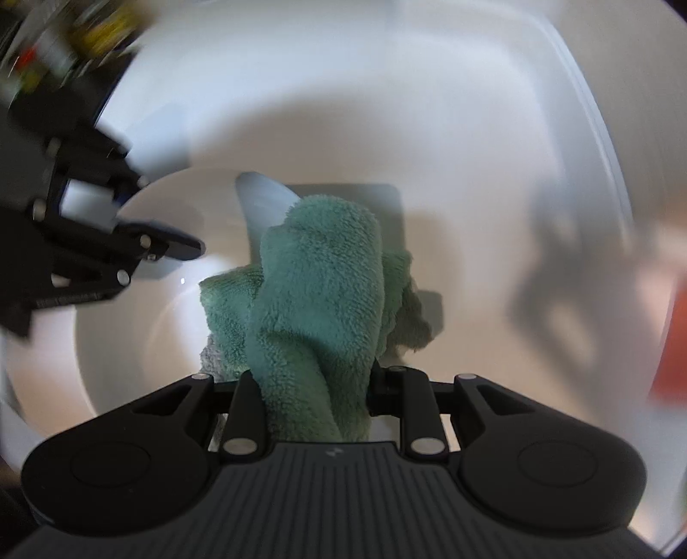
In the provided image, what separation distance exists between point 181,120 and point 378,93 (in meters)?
0.17

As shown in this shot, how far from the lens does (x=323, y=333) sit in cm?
9.5

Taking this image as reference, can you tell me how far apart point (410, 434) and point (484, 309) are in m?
0.14

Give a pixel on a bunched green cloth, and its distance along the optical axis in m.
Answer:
(317,293), 0.097 m

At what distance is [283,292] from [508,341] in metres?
0.14

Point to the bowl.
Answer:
[142, 336]

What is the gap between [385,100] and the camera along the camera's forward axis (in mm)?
217

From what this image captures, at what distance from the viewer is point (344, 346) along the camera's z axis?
0.10m

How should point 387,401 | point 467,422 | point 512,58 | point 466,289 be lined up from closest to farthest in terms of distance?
point 467,422
point 387,401
point 466,289
point 512,58

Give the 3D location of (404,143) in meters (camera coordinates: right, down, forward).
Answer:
(0.045, -0.098, 0.206)

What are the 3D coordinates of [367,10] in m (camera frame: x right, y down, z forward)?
(0.030, -0.295, 0.250)

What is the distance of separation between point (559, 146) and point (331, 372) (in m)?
0.25

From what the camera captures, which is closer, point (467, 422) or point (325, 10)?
point (467, 422)

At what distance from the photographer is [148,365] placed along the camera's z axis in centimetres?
18.6

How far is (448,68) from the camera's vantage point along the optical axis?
0.22 meters

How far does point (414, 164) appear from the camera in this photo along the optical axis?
0.20 metres

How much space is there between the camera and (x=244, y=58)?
0.25 m

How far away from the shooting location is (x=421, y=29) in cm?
23.6

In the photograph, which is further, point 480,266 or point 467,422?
point 480,266
